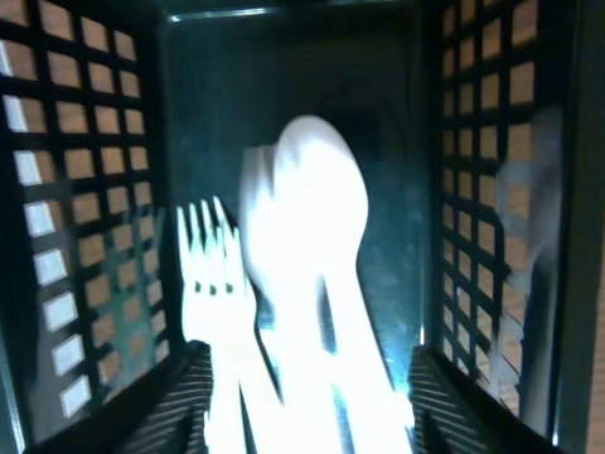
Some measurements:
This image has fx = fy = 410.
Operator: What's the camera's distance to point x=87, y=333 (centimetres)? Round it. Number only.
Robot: 12
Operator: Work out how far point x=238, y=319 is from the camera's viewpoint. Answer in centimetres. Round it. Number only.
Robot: 16
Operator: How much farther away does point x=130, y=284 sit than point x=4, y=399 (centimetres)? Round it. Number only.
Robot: 5
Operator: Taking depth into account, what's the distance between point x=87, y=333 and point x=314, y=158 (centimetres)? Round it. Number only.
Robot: 9
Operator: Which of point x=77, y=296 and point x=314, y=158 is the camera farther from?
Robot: point x=314, y=158
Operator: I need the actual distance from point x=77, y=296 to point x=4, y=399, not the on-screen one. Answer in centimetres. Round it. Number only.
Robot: 3
